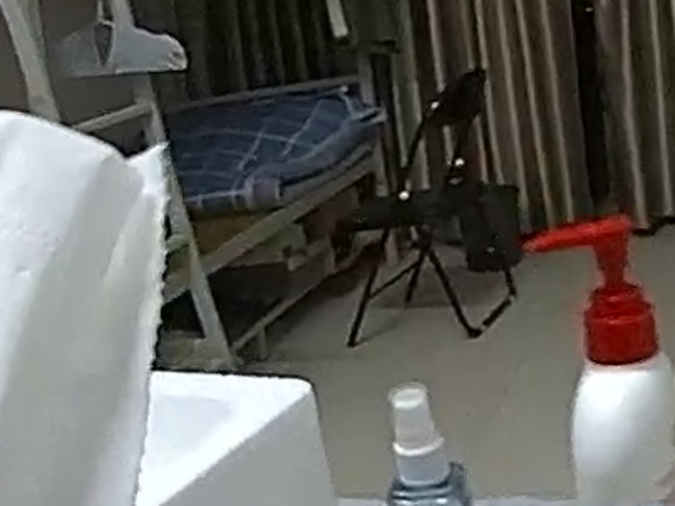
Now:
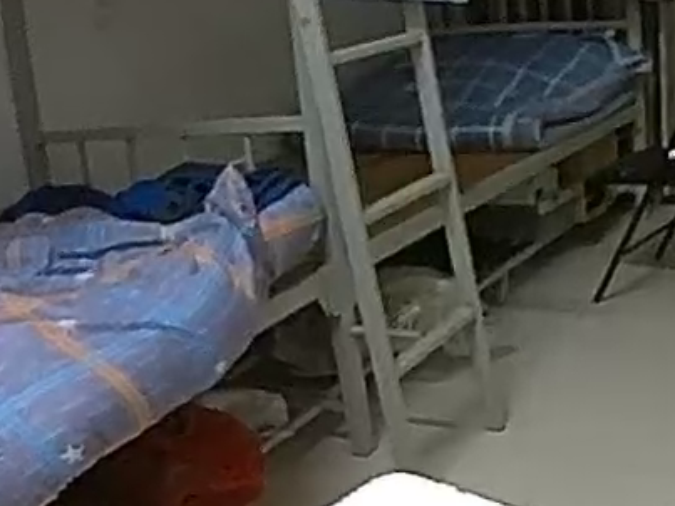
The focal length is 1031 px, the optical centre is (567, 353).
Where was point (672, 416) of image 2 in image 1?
hidden
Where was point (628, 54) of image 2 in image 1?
[362, 107]
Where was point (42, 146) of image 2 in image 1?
out of view
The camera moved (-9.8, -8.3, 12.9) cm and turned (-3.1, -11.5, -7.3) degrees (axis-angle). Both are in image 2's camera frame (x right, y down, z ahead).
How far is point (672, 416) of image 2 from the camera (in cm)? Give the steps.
In image 1: hidden, so can't triangulate
Estimated depth ≈ 232.7 cm
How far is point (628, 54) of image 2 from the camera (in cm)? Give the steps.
In image 1: (362, 107)
Lens distortion: too large to triangulate
Estimated depth ≈ 355.8 cm
